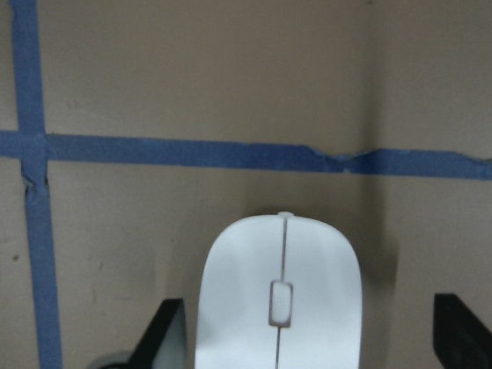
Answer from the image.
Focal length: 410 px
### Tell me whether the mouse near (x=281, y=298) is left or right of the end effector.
Left

